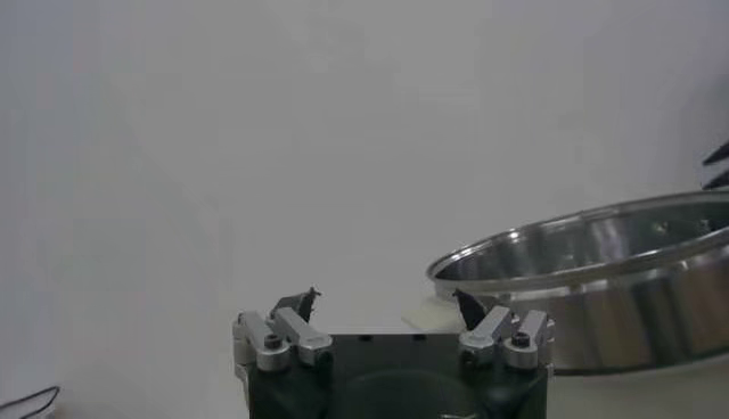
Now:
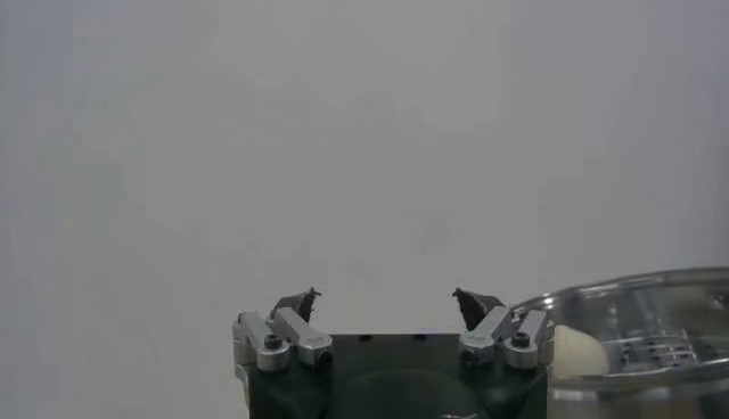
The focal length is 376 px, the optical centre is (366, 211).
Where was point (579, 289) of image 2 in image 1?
[542, 224]
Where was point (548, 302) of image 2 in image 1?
[514, 236]
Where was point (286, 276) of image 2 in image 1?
[261, 222]
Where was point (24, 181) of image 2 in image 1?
out of view
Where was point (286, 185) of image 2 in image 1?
[259, 131]
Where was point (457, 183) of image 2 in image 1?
[430, 130]
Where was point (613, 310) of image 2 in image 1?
[572, 243]
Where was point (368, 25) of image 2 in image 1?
out of view
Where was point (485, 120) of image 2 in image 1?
[459, 66]
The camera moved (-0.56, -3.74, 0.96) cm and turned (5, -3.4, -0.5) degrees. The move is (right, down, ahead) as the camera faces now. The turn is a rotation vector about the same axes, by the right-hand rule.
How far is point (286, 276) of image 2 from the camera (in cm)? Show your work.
In image 1: (261, 222)
Lens distortion: small
Corrected for the turn = (261, 222) rotated by (-5, 3.4, 0.5) degrees = (284, 254)
Disparity in y = 254 − 276 = -22 px
Pixels from centre = 254 − 211 = 43 px
Depth = (focal length × move down − pixels from centre × move ahead) ÷ disparity = (376 × (-3.74) − 43 × 0.96) ÷ (-22) = (-1406.24 − 41.28) ÷ (-22) = -1447.52 ÷ (-22) = 65.8 cm
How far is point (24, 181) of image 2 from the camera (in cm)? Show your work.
In image 1: out of view, so can't triangulate
Estimated depth ≈ 63.2 cm
